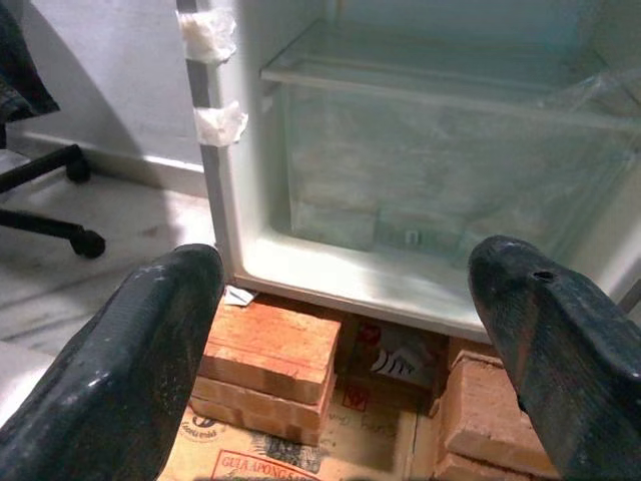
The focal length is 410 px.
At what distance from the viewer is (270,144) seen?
494 mm

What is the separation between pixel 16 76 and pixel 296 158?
1.502 ft

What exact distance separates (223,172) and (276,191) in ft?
0.424

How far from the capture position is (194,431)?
0.599 meters

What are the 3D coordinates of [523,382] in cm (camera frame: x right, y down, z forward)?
(3.8, 2.8, 7.8)

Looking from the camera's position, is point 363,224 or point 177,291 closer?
point 177,291

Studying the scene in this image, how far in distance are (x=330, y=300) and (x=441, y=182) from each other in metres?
0.194

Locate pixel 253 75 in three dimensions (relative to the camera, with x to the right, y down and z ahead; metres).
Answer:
(-0.072, -0.165, 0.415)

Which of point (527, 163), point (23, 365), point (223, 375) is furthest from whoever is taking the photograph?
point (23, 365)

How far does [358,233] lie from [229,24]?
293 millimetres

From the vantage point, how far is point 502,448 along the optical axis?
441 millimetres

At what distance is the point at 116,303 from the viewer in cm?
6.5

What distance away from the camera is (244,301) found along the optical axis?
53.9 cm

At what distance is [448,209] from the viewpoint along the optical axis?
0.487 meters

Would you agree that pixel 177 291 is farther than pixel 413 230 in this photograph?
No

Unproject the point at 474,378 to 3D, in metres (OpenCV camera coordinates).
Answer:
(0.179, 0.167, 0.483)

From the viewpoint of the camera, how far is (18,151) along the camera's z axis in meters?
1.103

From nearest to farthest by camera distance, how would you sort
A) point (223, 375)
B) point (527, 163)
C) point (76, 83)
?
point (527, 163)
point (223, 375)
point (76, 83)

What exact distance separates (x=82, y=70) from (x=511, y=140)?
917 mm

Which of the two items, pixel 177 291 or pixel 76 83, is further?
pixel 76 83

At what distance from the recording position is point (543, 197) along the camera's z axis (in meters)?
0.445

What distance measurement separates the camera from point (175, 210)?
990 millimetres

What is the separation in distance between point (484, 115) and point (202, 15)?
0.274 metres
